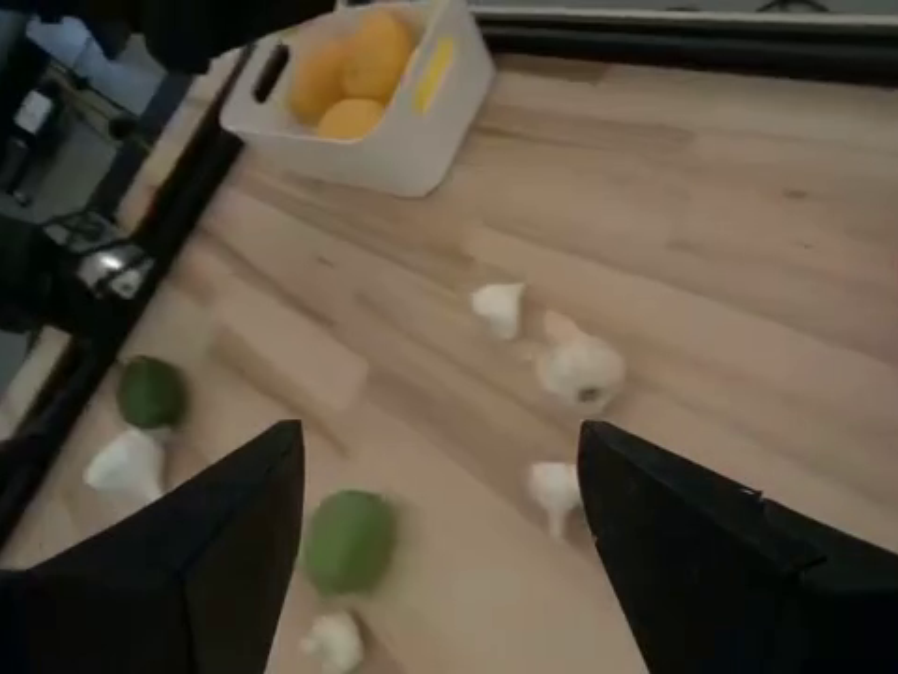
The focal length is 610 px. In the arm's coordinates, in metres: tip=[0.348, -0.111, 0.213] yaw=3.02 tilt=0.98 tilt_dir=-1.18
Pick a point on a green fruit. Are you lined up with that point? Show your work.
Green fruit: at (354, 530)
Where the gripper would land if lowered vertically: (707, 557)
Gap right in the picture ≈ -0.171 m
Gap up in the picture ≈ 0.022 m
Picture right, in the arm's axes = (cos(yaw), sin(yaw)) = (cos(3.02), sin(3.02)) = (-0.993, 0.121)
Picture up, in the arm's axes = (-sin(yaw), cos(yaw)) = (-0.121, -0.993)
Move = gap right × picture right + gap up × picture up = -0.171 × (-0.993, 0.121) + 0.022 × (-0.121, -0.993) = (0.167, -0.043) m
Target = tip + move = (0.348, -0.111) + (0.167, -0.043) = (0.515, -0.154) m
Distance to move = √(0.167² + (-0.043)²) = 0.172 m
Lined up (within 0.02 m)? 0.172 ≥ 0.02, so no
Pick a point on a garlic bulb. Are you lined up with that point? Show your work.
Garlic bulb: at (333, 644)
Where the gripper would land if lowered vertically: (707, 557)
Gap right in the picture ≈ -0.195 m
Gap up in the picture ≈ -0.036 m
Picture right, in the arm's axes = (cos(yaw), sin(yaw)) = (cos(3.02), sin(3.02)) = (-0.993, 0.121)
Picture up, in the arm's axes = (-sin(yaw), cos(yaw)) = (-0.121, -0.993)
Move = gap right × picture right + gap up × picture up = -0.195 × (-0.993, 0.121) + (-0.036) × (-0.121, -0.993) = (0.198, 0.012) m
Target = tip + move = (0.348, -0.111) + (0.198, 0.012) = (0.546, -0.099) m
Distance to move = √(0.198² + 0.012²) = 0.198 m
Lined up (within 0.02 m)? 0.198 ≥ 0.02, so no
